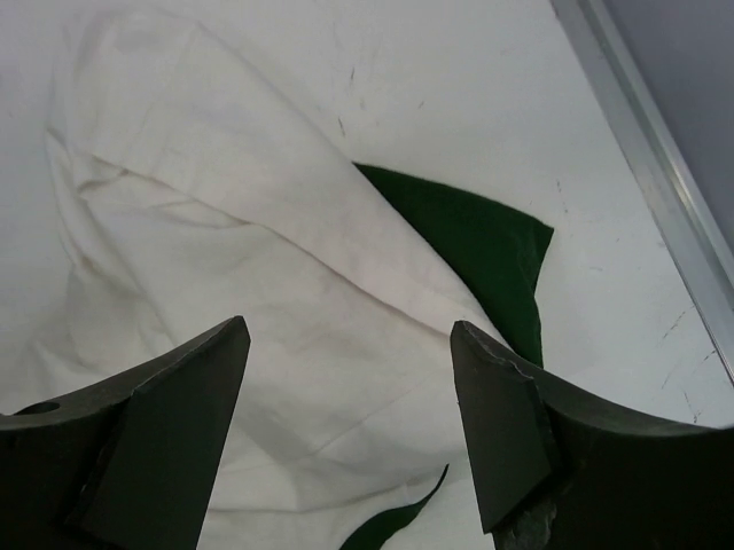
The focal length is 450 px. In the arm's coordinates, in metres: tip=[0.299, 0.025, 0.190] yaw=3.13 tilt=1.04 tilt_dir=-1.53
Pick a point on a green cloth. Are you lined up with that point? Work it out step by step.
Green cloth: pixel (490, 243)
Spot straight below the gripper: (376, 339)
Error right in the picture ≈ 0.076 m
Error up in the picture ≈ 0.068 m
Picture right, in the arm's axes = (cos(yaw), sin(yaw)) = (cos(3.13), sin(3.13)) = (-1.000, 0.012)
Picture up, in the arm's axes = (-sin(yaw), cos(yaw)) = (-0.012, -1.000)
Move = error right × picture right + error up × picture up = 0.076 × (-1.000, 0.012) + 0.068 × (-0.012, -1.000) = (-0.077, -0.067) m
Goal = tip + move = (0.299, 0.025) + (-0.077, -0.067) = (0.222, -0.042) m
Length of the move = √((-0.077)² + (-0.067)²) = 0.102 m
Lined up (within 0.02 m)? 0.102 ≥ 0.02, so no
